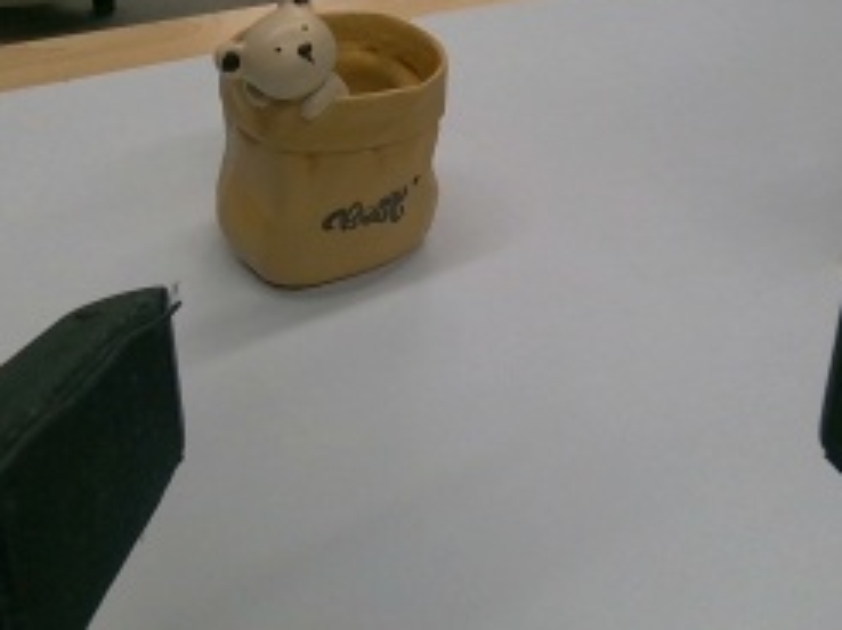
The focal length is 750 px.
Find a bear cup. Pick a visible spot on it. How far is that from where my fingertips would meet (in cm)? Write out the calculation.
Where the fingertips would meet: pixel (488, 327), depth ≈ 11.4 cm
Bear cup: pixel (330, 176), depth ≈ 24.6 cm
Ahead = object depth - fingertip depth = 24.6 - 11.4 = 13.2 cm
Right of the fingertips ≈ -4.1 cm
Down from the fingertips ≈ -4.1 cm
Straight-line distance = √(ahead² + right² + down²) = √(13.2² + (-4.1)² + (-4.1)²) = 14.4 cm
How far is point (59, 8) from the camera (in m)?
1.771
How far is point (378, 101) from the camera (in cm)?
23.6
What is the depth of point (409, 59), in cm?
28.0
